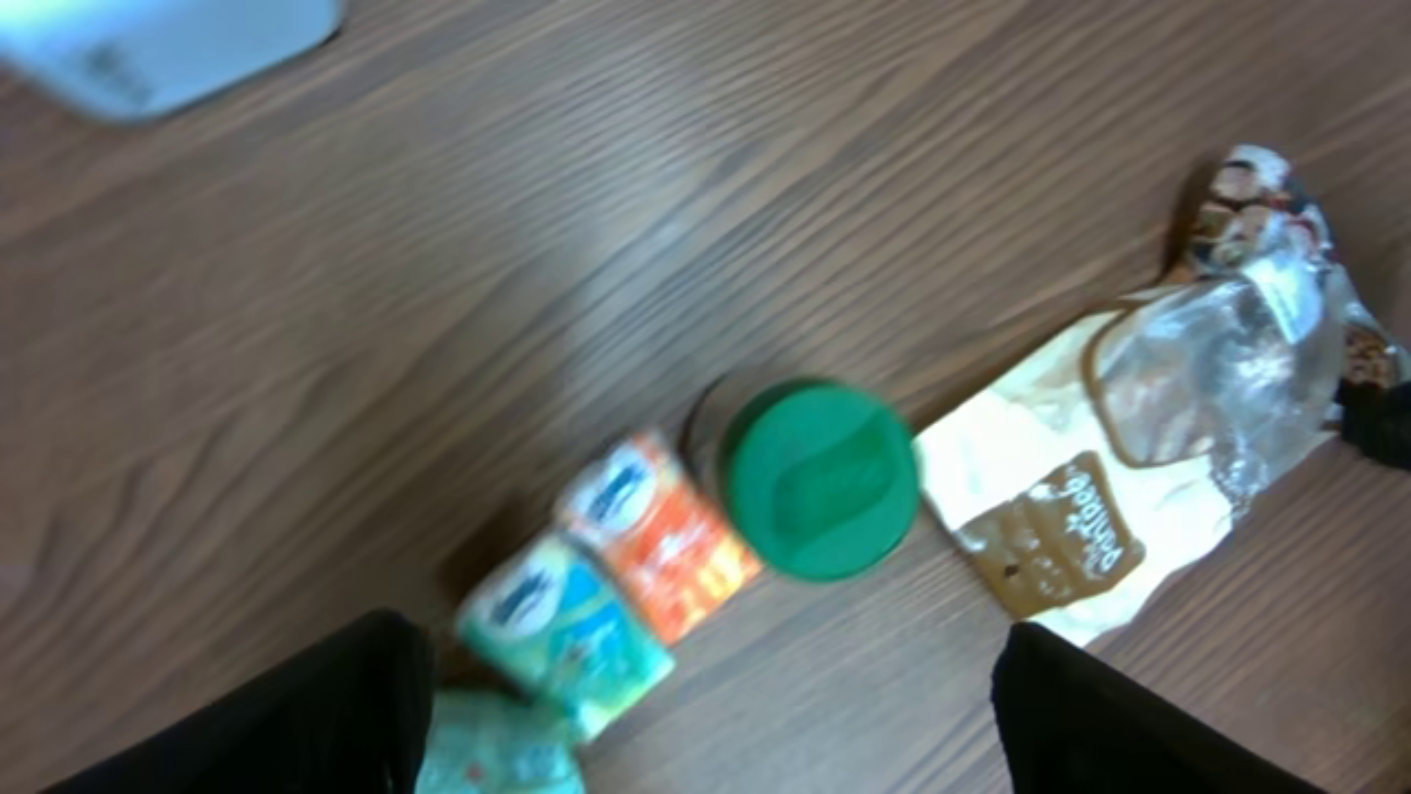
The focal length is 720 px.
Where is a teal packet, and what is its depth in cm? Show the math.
Pixel: (552, 625)
Endpoints: (497, 571), (631, 705)
Apparent size = sqrt((631 - 497)**2 + (705 - 571)**2) = 190 px
True size ~ 7.6 cm
Depth = focal length * true size / apparent size = 720 * 7.6 / 190 = 28.8 cm
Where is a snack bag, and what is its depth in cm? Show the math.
Pixel: (633, 508)
Endpoints: (597, 462), (718, 606)
Apparent size = sqrt((718 - 597)**2 + (606 - 462)**2) = 188 px
True size ~ 7.6 cm
Depth = focal length * true size / apparent size = 720 * 7.6 / 188 = 29.1 cm
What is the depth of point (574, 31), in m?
0.28
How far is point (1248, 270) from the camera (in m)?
0.31
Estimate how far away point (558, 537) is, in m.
0.28
